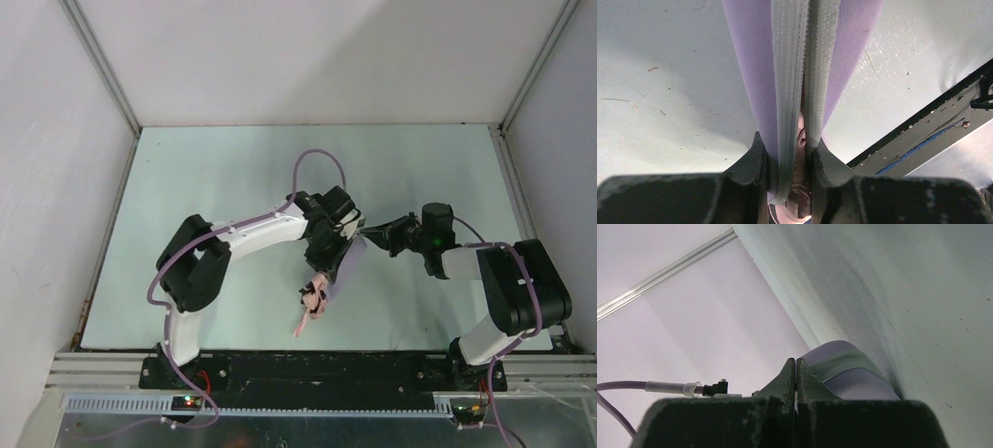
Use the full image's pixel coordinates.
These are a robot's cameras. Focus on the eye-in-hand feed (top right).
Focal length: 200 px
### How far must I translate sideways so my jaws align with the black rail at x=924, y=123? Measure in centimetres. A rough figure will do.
From here, 18cm to the right.

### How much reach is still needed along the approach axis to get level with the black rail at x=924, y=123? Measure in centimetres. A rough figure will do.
Approximately 8cm.

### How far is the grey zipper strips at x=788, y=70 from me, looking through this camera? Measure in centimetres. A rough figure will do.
Roughly 7cm from the viewpoint.

